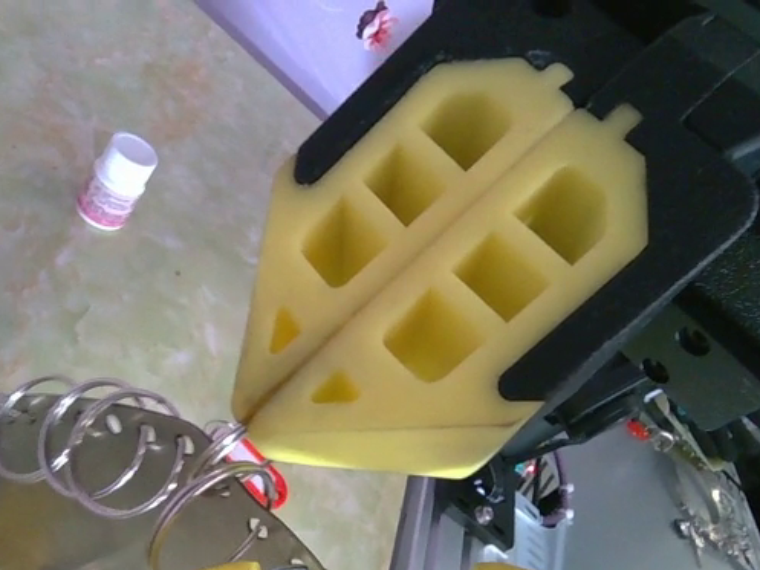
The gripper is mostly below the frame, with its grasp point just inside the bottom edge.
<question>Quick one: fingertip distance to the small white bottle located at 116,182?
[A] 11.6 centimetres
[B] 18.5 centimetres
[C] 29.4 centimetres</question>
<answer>[C] 29.4 centimetres</answer>
